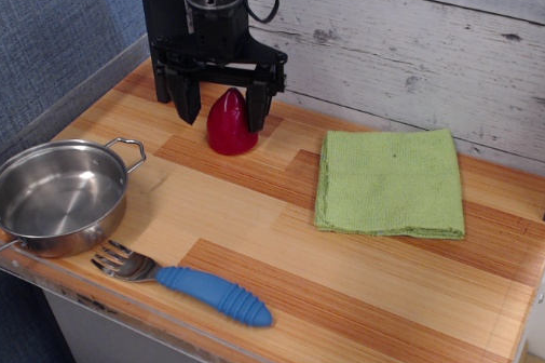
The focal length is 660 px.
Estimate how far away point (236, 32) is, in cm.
47.1
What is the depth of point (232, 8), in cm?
44.1
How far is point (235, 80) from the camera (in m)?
0.49
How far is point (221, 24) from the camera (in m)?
0.45
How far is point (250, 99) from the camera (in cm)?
49.1
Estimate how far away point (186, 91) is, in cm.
50.6
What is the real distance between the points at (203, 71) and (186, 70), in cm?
1.4
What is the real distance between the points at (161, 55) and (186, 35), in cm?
2.4
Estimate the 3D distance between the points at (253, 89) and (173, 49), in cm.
6.5
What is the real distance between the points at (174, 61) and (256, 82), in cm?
6.6
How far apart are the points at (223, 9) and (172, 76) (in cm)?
7.7
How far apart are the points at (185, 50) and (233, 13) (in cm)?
4.9
